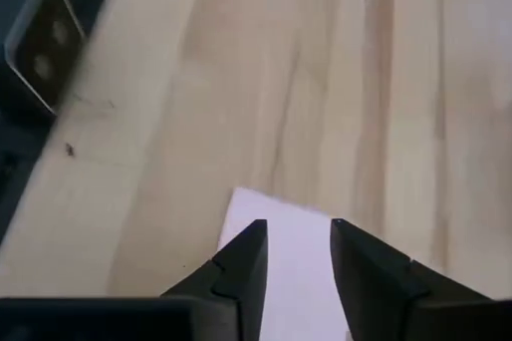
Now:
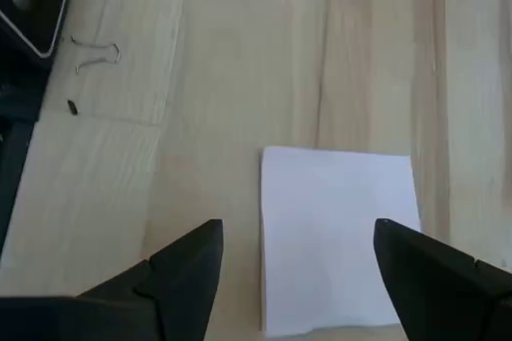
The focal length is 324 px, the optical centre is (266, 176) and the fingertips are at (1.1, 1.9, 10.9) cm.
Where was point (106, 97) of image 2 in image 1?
[98, 143]
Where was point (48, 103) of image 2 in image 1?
[49, 145]
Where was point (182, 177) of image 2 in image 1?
[154, 216]
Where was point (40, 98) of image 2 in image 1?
[43, 140]
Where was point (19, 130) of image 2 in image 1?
[22, 166]
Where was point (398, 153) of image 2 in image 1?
[340, 209]
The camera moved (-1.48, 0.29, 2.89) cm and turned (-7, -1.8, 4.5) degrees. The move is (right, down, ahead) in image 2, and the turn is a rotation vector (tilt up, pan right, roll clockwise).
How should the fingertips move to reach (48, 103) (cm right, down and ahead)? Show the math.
In image 1: (49, 145)
Lens distortion: small, but there's too little parallax to triangulate reliably
Estimated depth ≈ 12.2 cm
Right of the camera = (x − centre x) × depth ÷ focal length = (48 − 266) × 12.2 ÷ 324 = -8.2 cm
Down from the camera = (y − centre y) × depth ÷ focal length = (103 − 176) × 12.2 ÷ 324 = -2.7 cm
From the fingertips = (right, down, depth) − fingertips = (-8.2, -2.7, 12.2) − (1.1, 1.9, 10.9) = (-9.3, -4.6, 1.3) cm
Would closing now pinch that exact spot? no
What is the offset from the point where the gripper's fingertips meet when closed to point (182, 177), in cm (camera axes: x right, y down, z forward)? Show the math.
In image 1: (154, 216)
Lens distortion: small, but there's too little parallax to triangulate reliably
Estimated depth ≈ 13.0 cm
Right of the camera = (x − centre x) × depth ÷ focal length = (182 − 266) × 13.0 ÷ 324 = -3.4 cm
Down from the camera = (y − centre y) × depth ÷ focal length = (177 − 176) × 13.0 ÷ 324 = 0.0 cm
From the fingertips = (right, down, depth) − fingertips = (-3.4, 0.0, 13.0) − (1.1, 1.9, 10.9) = (-4.5, -1.9, 2.1) cm
Would closing now pinch that exact spot? no
